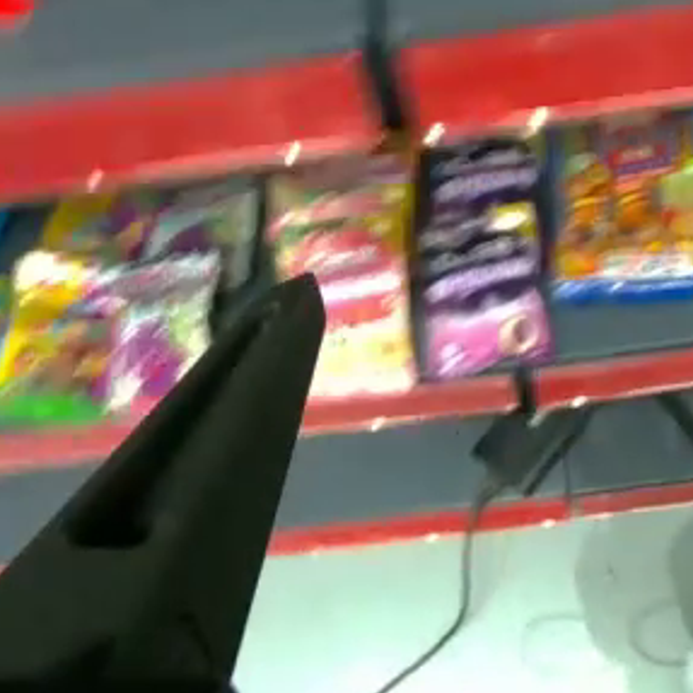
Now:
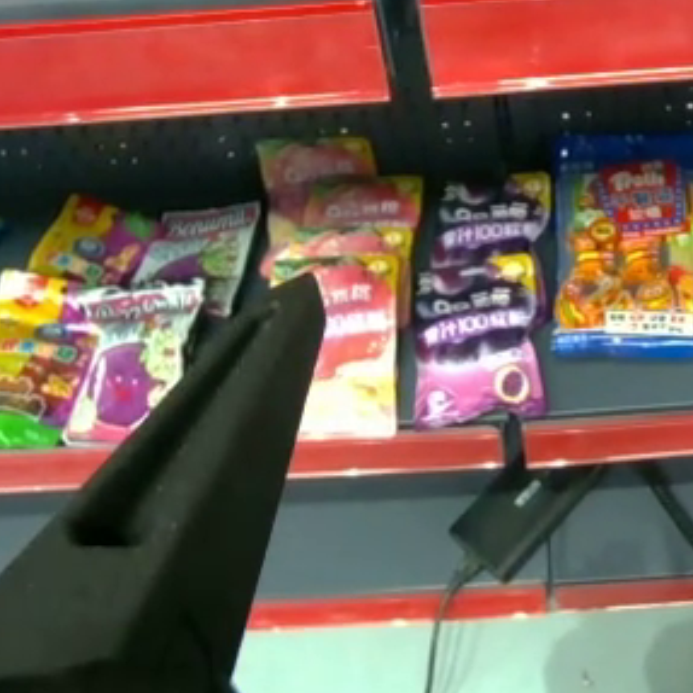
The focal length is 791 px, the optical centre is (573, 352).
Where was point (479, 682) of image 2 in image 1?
[512, 582]
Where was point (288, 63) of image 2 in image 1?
[280, 116]
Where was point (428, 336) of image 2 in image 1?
[436, 291]
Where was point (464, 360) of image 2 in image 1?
[473, 313]
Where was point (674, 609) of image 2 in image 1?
[691, 508]
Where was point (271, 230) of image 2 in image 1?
[274, 194]
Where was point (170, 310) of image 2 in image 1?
[189, 281]
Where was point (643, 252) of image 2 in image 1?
[637, 194]
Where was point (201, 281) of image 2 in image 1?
[216, 250]
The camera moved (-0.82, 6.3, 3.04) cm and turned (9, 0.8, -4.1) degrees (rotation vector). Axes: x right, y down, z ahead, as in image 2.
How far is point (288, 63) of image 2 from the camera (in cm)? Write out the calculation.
Same point in image 1: (280, 116)
Lens distortion: small
With the camera's turn undone = (280, 116) rotated by (-9, -0.8, 4.1) degrees = (291, 226)
Parallax in y = 226 - 63 = 163 px
Pixels from centre = 226 - 352 = -126 px
Depth = (focal length * move down - pixels from centre * move ahead) / parallax = (791 * 6.3 - (-126) * 3.04) / 163 = (4983.3 - (-383.04)) / 163 = 5366.34 / 163 = 32.9 cm
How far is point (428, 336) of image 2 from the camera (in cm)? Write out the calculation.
Same point in image 1: (436, 291)
Lens distortion: small
With the camera's turn undone = (436, 291) rotated by (-9, -0.8, 4.1) degrees = (425, 405)
Parallax in y = 405 - 336 = 69 px
Pixels from centre = 405 - 352 = 53 px
Depth = (focal length * move down - pixels from centre * move ahead) / parallax = (791 * 6.3 - 53 * 3.04) / 69 = (4983.3 - 161.12) / 69 = 4822.18 / 69 = 69.9 cm
